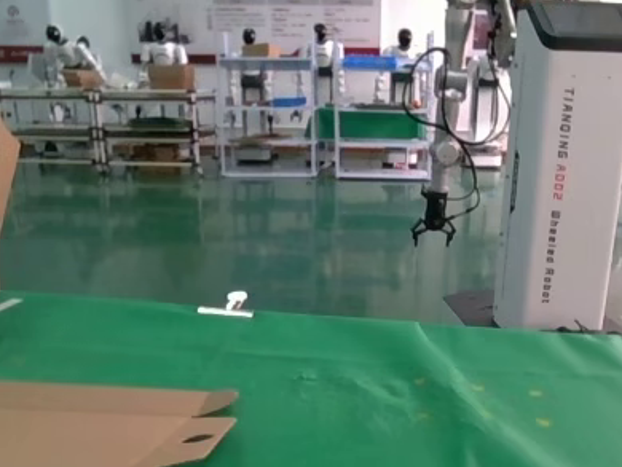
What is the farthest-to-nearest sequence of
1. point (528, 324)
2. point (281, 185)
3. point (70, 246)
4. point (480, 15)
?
1. point (281, 185)
2. point (70, 246)
3. point (480, 15)
4. point (528, 324)

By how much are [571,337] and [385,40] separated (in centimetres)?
502.3

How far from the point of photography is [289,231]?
147.76 inches

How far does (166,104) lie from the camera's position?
5567 mm

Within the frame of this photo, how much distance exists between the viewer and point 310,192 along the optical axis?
4.772 m

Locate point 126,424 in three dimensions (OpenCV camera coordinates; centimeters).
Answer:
(-15.7, 16.4, 53.3)

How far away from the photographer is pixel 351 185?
16.399 ft

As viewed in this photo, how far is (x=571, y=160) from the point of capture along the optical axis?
1411 mm

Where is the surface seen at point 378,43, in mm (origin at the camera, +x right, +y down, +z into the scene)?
(582, -1600, 5436)

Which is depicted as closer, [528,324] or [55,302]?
[55,302]

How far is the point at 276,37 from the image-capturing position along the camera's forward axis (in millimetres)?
5566

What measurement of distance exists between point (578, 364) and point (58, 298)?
2.206ft

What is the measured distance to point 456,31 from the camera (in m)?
1.797

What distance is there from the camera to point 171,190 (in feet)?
15.802

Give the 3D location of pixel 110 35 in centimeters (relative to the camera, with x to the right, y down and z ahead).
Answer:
(-172.1, -169.7, 571.9)

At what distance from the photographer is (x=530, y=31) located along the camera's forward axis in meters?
1.441

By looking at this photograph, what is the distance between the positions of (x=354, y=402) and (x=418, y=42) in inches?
204.40

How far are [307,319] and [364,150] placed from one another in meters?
4.627

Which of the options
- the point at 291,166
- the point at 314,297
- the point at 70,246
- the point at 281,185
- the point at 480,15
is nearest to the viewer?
the point at 480,15

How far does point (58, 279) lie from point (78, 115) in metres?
3.077

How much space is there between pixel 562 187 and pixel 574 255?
16.9cm

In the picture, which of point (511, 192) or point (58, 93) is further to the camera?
point (58, 93)

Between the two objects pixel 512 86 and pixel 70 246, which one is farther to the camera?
pixel 70 246
